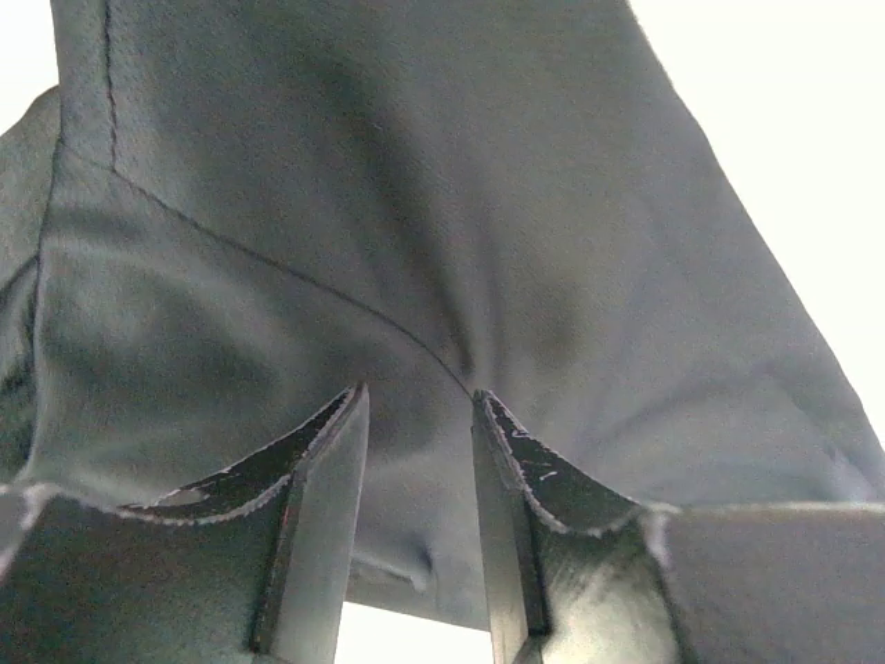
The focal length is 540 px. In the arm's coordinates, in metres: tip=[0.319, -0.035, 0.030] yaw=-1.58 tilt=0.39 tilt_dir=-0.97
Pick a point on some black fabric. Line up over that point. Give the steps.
Black fabric: pixel (437, 201)
Going straight down, the gripper lands at: (394, 341)
Offset right in the picture: about 0.015 m
Offset up in the picture: about 0.044 m
Picture right, in the arm's axes = (cos(yaw), sin(yaw)) = (cos(-1.58), sin(-1.58)) = (-0.009, -1.000)
Picture up, in the arm's axes = (-sin(yaw), cos(yaw)) = (1.000, -0.009)
Move = offset right * picture right + offset up * picture up = 0.015 * (-0.009, -1.000) + 0.044 * (1.000, -0.009) = (0.044, -0.015) m
Target = tip + move = (0.319, -0.035) + (0.044, -0.015) = (0.363, -0.050) m
Distance to move = sqrt(0.044^2 + (-0.015)^2) = 0.046 m
Lined up already (within 0.02 m)? 0.046 >= 0.02, so no
